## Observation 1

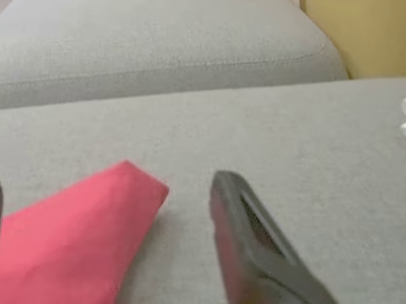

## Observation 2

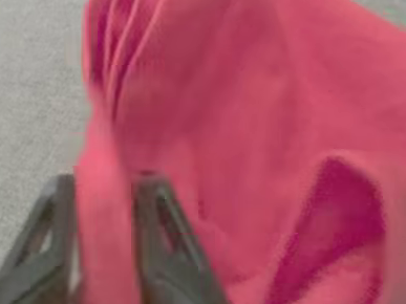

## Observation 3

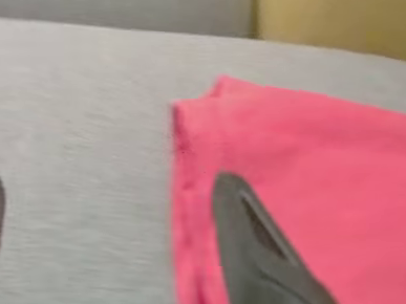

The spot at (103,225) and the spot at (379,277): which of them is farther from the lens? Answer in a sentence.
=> Of the spot at (103,225) and the spot at (379,277), the one sitting further away is the spot at (103,225).
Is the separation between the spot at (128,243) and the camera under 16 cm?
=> no
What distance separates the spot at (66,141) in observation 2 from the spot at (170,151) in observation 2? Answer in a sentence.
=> The direct distance between the spot at (66,141) in observation 2 and the spot at (170,151) in observation 2 works out to 12.6 cm.
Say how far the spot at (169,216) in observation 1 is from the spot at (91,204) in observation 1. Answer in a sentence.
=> The spot at (169,216) in observation 1 and the spot at (91,204) in observation 1 sit about 6.8 cm from each other.
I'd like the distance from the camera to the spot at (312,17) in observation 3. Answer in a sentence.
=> The range from the camera to the spot at (312,17) in observation 3 is 49.6 cm.
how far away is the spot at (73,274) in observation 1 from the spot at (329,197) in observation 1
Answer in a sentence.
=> Taking depth into account, the spot at (329,197) in observation 1 and the spot at (73,274) in observation 1 are 16.7 cm apart.
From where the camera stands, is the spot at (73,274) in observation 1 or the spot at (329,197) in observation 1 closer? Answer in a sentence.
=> Comparing the spot at (73,274) in observation 1 with the spot at (329,197) in observation 1, the nearer to the camera is the spot at (73,274) in observation 1.
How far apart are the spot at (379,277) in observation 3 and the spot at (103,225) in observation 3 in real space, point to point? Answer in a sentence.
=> A string stretched from the spot at (379,277) in observation 3 to the spot at (103,225) in observation 3 would measure 10.4 cm.
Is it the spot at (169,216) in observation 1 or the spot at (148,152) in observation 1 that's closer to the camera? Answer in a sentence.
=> Between the spot at (169,216) in observation 1 and the spot at (148,152) in observation 1, the one more in the foreground is the spot at (169,216) in observation 1.
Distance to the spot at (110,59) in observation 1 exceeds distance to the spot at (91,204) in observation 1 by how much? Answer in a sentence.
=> The range offset of the spot at (110,59) in observation 1 beyond the spot at (91,204) in observation 1 is 43.1 cm.
